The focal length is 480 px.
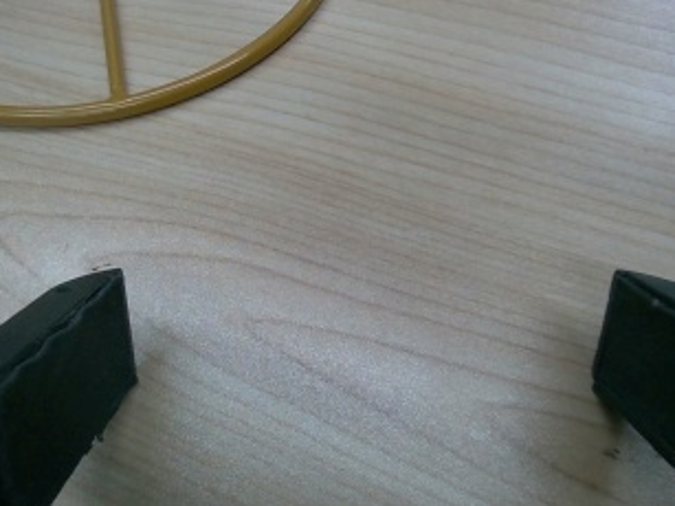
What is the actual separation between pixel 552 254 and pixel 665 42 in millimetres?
80

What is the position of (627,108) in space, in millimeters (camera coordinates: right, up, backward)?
(75, 37, -125)

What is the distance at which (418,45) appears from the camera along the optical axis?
0.135 m

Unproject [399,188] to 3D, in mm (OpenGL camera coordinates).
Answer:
(14, 15, -113)

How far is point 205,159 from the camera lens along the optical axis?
115 millimetres

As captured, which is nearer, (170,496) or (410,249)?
(170,496)

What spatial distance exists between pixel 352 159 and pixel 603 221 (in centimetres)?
5.9

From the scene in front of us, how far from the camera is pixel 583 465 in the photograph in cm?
8.7

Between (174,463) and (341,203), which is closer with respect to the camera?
(174,463)

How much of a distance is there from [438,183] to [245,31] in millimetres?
72

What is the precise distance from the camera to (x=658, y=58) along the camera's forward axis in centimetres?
13.4

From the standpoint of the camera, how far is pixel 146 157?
0.115 metres

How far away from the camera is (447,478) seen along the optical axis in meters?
0.085

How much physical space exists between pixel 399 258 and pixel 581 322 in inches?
1.54

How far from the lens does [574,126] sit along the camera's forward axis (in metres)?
0.123

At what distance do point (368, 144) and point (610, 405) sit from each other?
0.249ft

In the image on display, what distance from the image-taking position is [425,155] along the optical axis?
0.386 feet

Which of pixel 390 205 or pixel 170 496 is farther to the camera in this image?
pixel 390 205

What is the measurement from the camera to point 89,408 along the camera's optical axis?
0.218 ft

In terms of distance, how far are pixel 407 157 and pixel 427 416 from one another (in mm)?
60

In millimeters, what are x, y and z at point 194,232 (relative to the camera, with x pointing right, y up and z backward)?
(-32, 5, -106)
